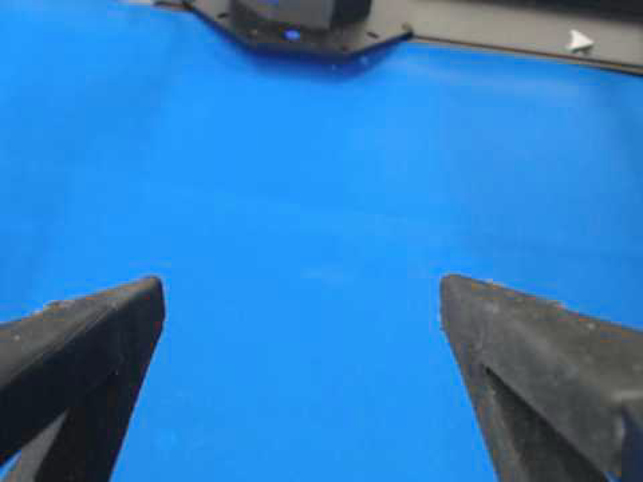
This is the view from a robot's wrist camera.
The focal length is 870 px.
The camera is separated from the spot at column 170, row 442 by 0.434 m.
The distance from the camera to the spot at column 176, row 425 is 0.442 m.
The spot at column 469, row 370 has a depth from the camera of 0.142 m.
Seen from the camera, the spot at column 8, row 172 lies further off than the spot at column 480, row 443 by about 0.104 m.
